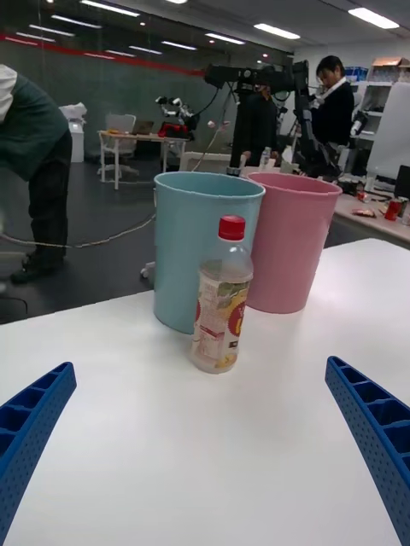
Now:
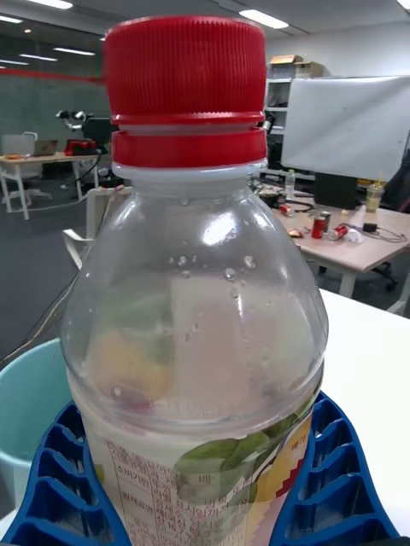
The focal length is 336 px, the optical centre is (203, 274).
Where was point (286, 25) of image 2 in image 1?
[397, 25]
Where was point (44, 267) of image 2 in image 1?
[128, 228]
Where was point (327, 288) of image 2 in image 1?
hidden
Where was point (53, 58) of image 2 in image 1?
[158, 51]
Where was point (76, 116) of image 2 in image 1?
[173, 102]
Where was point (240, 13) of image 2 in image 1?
[349, 11]
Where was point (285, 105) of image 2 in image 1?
[381, 110]
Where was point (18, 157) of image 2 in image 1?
[118, 133]
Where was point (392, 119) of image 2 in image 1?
out of view
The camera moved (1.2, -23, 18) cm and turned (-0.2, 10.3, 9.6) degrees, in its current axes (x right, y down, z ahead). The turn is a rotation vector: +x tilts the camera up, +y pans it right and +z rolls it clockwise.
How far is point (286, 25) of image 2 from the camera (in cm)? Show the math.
In image 1: (397, 25)
Lens distortion: small
Without the rotation = (397, 25) rotated by (0.2, -10.3, -9.6) degrees = (284, 19)
Shift in y = 19 - 25 = -6 px, too small to triangulate
Depth by eye ≈ 587.2 cm
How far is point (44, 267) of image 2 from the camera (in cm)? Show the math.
In image 1: (128, 228)
Lens distortion: small
Without the rotation = (128, 228) rotated by (0.2, -10.3, -9.6) degrees = (54, 243)
Shift in y = 243 - 267 = -24 px
Pixels from centre = 243 - 274 = -31 px
Depth = (focal length × move down - pixels from centre × move ahead) / shift = (336 × (-23) - (-31) × 18) / (-24) = (-7728 - (-558)) / (-24) = -7170 / (-24) = 298.8 cm
